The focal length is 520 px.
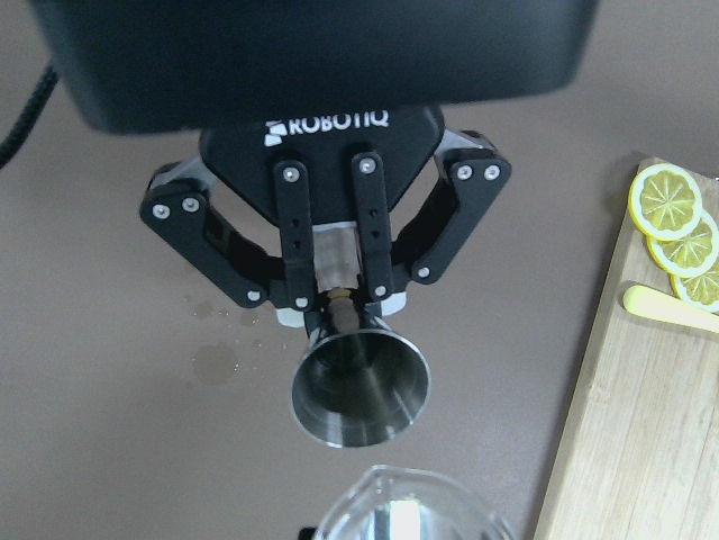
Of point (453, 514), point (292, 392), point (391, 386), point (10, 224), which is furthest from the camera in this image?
point (453, 514)

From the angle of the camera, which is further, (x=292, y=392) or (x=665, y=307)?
(x=665, y=307)

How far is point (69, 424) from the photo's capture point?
34.9 centimetres

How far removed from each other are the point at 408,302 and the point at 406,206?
7.1 cm

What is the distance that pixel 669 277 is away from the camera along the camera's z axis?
39.6 centimetres

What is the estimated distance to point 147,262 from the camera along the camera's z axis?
14.13 inches

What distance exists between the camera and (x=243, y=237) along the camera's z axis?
0.226 meters

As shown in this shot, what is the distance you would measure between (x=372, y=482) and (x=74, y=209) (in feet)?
0.927

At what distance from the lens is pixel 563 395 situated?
1.320ft

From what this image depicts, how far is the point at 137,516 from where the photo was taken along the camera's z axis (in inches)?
13.94

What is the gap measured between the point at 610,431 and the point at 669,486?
0.066 m

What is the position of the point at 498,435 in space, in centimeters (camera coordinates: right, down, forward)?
(10.4, 12.7, 39.4)

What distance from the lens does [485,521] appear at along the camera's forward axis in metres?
0.389

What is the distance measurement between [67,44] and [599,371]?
15.61 inches

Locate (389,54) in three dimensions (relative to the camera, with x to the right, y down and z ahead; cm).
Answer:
(0.5, -3.7, 8.9)

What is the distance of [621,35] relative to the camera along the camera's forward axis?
417mm

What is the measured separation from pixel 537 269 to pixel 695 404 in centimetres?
16.0

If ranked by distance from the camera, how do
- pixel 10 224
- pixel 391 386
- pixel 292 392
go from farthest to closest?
pixel 10 224 → pixel 391 386 → pixel 292 392

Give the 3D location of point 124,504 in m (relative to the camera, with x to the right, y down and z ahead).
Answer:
(-0.161, 0.161, 0.353)

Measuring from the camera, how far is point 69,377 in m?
0.350

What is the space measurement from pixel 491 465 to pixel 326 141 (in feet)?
1.015

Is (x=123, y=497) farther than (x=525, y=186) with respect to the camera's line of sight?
No

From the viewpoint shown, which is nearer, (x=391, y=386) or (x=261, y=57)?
(x=261, y=57)
